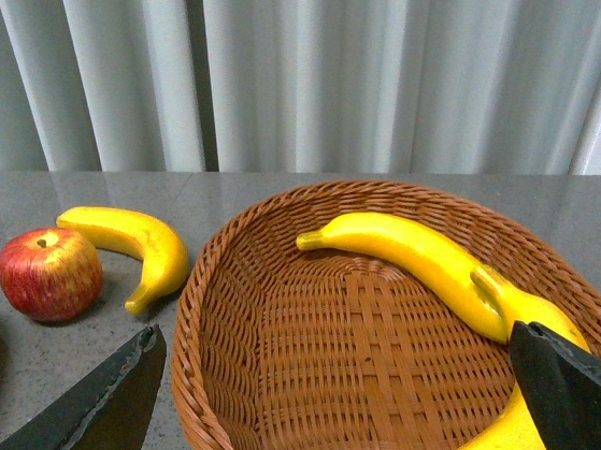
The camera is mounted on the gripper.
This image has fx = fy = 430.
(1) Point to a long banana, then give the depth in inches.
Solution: (408, 255), 13.8 inches
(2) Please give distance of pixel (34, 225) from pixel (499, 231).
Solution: Around 18.9 inches.
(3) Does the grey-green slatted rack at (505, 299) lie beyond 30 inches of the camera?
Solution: I can't find the grey-green slatted rack in this picture.
